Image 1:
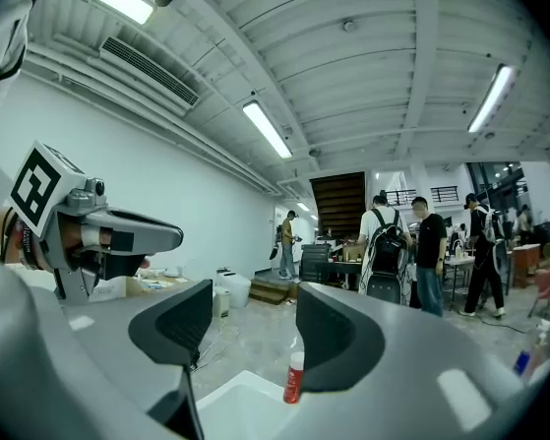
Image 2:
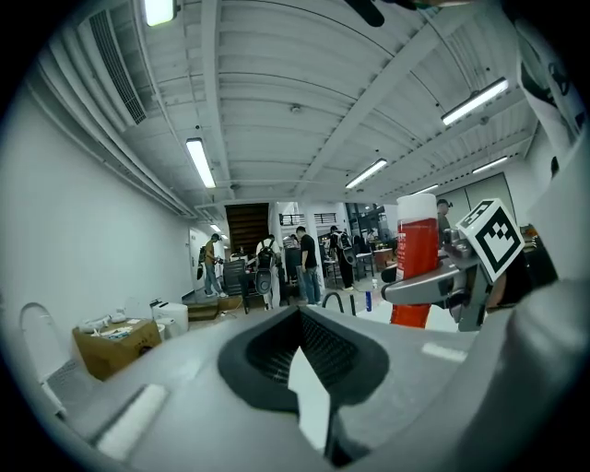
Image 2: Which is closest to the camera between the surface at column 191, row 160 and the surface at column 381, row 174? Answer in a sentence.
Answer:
When the surface at column 191, row 160 and the surface at column 381, row 174 are compared by distance to the camera, the closer is the surface at column 191, row 160.
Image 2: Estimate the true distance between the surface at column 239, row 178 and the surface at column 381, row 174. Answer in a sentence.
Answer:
Measured in 3D, the distance from the surface at column 239, row 178 to the surface at column 381, row 174 is 346cm.
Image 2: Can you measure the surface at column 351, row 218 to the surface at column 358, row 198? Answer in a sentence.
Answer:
The distance separating the surface at column 351, row 218 and the surface at column 358, row 198 is roughly 88cm.
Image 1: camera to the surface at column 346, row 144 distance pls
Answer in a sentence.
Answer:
The image puts the surface at column 346, row 144 at a depth of 233cm.
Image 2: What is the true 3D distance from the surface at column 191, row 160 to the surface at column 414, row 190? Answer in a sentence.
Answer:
Between the surface at column 191, row 160 and the surface at column 414, row 190, the distance is 610cm.
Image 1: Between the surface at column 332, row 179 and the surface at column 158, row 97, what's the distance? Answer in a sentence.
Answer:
The surface at column 158, row 97 lies at a distance from the surface at column 332, row 179 of about 355cm.
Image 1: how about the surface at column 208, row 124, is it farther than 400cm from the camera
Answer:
No.
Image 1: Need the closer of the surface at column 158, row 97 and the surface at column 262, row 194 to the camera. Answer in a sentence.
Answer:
Of the surface at column 158, row 97 and the surface at column 262, row 194, the lower depth value goes to the surface at column 158, row 97.
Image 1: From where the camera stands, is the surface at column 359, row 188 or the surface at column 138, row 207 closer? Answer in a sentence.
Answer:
Between the surface at column 359, row 188 and the surface at column 138, row 207, the lens is nearest to the surface at column 138, row 207.
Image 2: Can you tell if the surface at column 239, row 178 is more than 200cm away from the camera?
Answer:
Yes.
